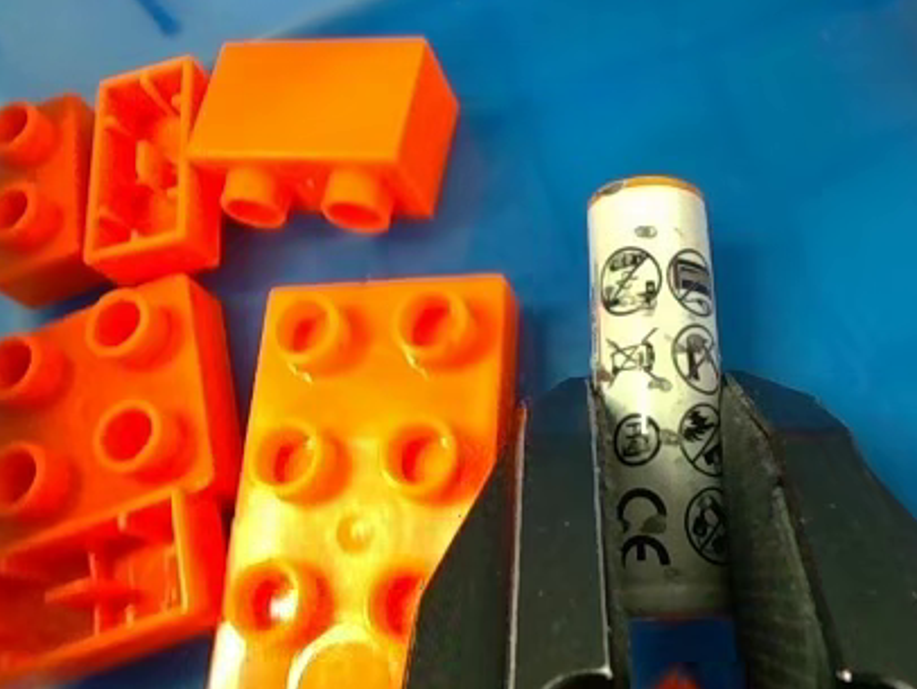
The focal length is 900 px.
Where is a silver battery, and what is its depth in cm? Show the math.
Pixel: (656, 385)
Opposite edges: (649, 177), (664, 617)
Span in pixels = sqrt((664 - 649)^2 + (617 - 177)^2) = 440 px
Physical span ≈ 5.0 cm
Distance = focal length * physical span / span in pixels = 900 * 5.0 / 440 = 10.2 cm
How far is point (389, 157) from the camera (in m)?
0.12
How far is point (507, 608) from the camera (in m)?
0.07
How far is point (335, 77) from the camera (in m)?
0.13
